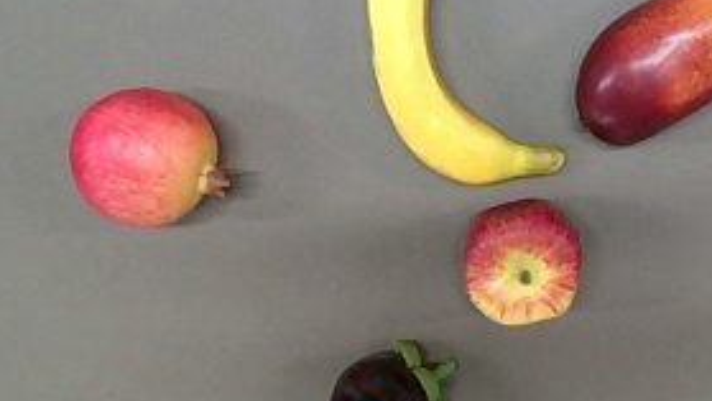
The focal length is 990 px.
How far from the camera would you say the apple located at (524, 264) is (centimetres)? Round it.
It's about 53 cm away.

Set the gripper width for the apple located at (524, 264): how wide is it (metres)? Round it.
Probably around 0.06 m.

